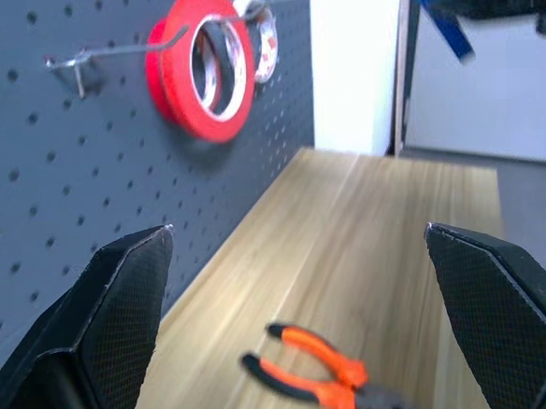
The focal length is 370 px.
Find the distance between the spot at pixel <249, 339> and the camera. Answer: Around 0.321 m
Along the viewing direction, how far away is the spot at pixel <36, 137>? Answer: Around 0.223 m
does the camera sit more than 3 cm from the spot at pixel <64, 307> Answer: Yes
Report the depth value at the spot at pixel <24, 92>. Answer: Around 0.212 m
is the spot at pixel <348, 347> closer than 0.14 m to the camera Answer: No
